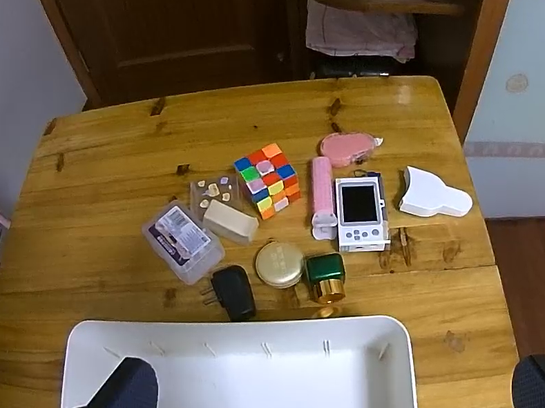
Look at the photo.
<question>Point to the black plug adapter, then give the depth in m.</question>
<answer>235,293, 0.432 meters</answer>
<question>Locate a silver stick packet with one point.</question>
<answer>not in this picture</answer>
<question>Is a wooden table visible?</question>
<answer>yes</answer>
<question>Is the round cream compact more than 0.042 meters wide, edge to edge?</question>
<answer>yes</answer>
